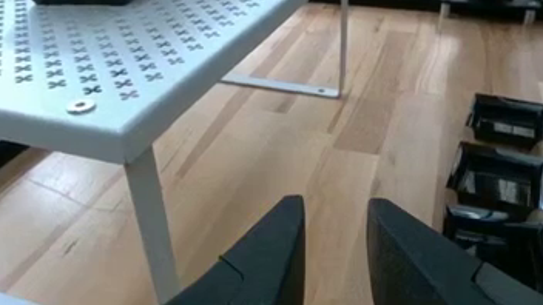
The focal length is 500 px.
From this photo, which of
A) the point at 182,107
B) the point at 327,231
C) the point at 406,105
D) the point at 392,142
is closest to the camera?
the point at 182,107

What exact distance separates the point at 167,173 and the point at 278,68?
209mm

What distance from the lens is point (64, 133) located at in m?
0.17

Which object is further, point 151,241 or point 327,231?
point 327,231

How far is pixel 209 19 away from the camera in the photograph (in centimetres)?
25.4

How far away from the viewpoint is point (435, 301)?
0.07 m

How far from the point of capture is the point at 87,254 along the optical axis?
312 millimetres

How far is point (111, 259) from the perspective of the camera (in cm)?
30.7

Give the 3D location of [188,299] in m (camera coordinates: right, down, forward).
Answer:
(-0.010, 0.018, 0.064)

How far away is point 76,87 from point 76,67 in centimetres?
2.0

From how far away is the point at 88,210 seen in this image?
34.8 centimetres

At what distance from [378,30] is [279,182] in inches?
13.52

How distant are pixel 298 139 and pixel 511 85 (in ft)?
0.77

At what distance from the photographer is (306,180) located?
363mm

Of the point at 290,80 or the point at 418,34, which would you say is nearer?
the point at 290,80

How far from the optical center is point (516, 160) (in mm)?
350

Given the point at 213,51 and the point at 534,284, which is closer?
the point at 213,51

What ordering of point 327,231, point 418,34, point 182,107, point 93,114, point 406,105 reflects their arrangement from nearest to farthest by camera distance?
point 93,114, point 182,107, point 327,231, point 406,105, point 418,34

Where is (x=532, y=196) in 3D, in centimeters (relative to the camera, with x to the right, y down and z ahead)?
(18.0, 3.0, 33.3)

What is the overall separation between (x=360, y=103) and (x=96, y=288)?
0.28 m

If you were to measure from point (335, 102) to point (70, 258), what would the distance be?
263 millimetres

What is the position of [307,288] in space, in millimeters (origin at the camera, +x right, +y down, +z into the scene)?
(21, 76, 279)

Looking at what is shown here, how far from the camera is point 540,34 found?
0.59 metres
